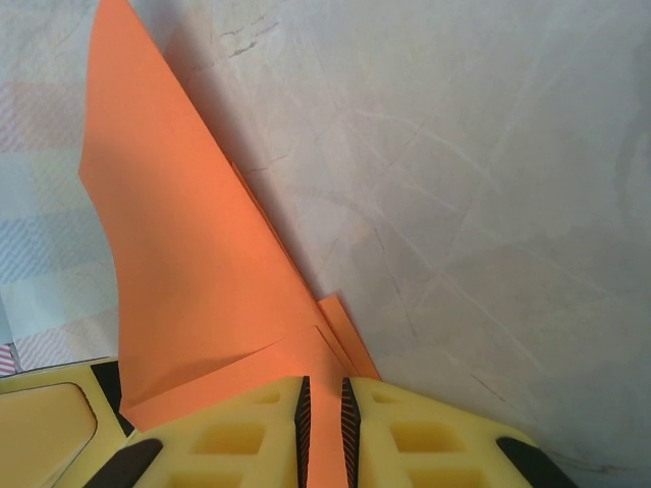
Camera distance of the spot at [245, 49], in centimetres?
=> 9.0 centimetres
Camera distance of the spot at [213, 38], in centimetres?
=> 9.7 centimetres
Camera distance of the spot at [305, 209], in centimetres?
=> 9.0 centimetres
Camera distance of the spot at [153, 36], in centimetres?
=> 11.5 centimetres
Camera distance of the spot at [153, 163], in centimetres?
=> 12.1 centimetres
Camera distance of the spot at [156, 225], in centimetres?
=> 12.8 centimetres
